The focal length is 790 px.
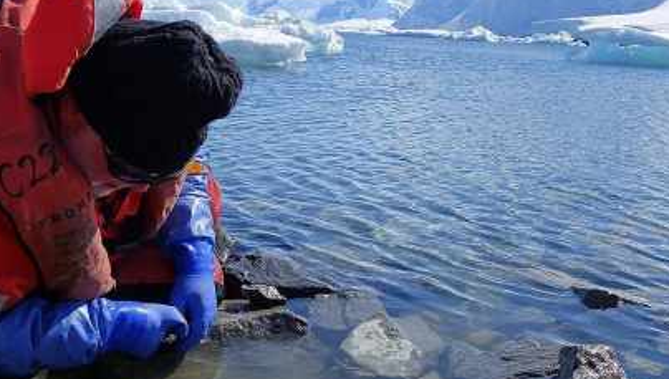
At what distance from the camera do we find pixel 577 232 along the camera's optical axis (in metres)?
7.63

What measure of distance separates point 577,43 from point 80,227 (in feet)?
265

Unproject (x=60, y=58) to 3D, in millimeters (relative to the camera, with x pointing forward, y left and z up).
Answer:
(2486, 864, 412)

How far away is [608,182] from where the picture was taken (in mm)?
10230

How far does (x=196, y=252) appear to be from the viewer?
384 cm

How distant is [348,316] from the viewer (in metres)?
4.82

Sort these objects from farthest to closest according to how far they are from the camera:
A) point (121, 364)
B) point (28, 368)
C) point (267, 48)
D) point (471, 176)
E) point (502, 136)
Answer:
1. point (267, 48)
2. point (502, 136)
3. point (471, 176)
4. point (121, 364)
5. point (28, 368)

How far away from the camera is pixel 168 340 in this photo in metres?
3.65

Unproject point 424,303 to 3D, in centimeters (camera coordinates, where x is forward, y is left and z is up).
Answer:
(534, -61, -78)

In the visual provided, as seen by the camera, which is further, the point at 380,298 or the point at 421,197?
the point at 421,197

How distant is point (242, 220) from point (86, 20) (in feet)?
15.5

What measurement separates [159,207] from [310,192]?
15.4 feet

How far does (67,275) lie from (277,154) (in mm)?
7574

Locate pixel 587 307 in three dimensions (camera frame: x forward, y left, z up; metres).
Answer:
(5.54, -1.78, -0.83)

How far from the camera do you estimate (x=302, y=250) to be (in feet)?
20.8

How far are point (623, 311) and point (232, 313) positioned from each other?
9.16 ft

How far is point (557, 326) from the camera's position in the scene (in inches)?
202

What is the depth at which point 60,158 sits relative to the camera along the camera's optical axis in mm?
2757

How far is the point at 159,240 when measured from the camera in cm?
390

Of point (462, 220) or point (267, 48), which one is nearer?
point (462, 220)

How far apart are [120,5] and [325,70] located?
25770mm

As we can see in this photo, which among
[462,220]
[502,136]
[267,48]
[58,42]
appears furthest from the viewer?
[267,48]

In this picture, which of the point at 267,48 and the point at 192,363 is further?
the point at 267,48
